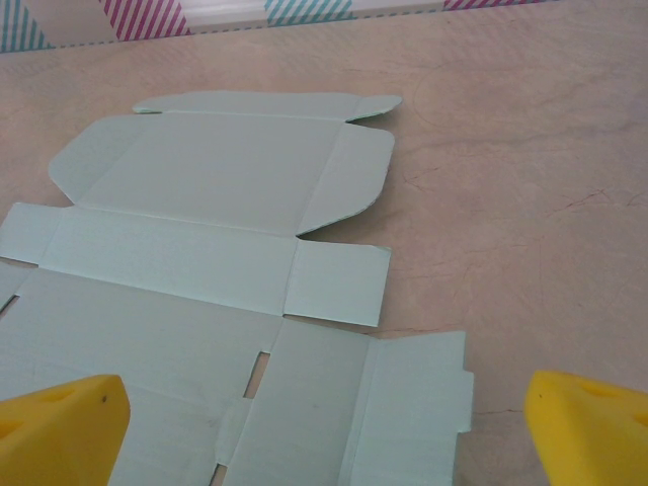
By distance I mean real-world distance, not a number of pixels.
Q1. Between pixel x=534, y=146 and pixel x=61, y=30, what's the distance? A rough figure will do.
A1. They're about 50 centimetres apart.

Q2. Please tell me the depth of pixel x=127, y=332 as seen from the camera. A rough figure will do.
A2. Somewhere near 19 centimetres.

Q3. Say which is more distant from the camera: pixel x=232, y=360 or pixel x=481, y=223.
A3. That would be pixel x=481, y=223.

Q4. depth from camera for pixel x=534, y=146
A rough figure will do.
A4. Estimated at 23 centimetres.

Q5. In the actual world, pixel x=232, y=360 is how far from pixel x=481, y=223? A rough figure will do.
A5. I'd say 14 centimetres.

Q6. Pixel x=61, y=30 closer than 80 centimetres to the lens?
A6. Yep

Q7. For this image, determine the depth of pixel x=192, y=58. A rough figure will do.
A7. The camera is 36 centimetres from pixel x=192, y=58.

